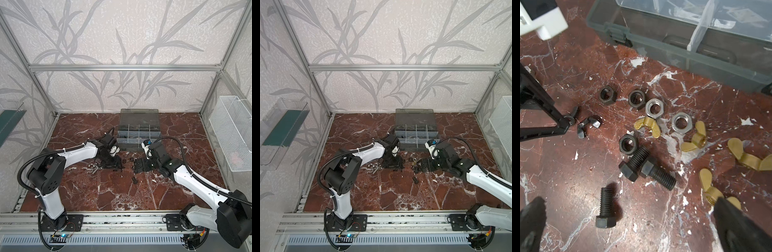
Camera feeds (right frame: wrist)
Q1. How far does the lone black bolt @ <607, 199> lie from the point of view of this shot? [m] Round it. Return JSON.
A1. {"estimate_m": 0.21}

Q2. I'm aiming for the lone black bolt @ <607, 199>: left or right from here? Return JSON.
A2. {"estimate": "left"}

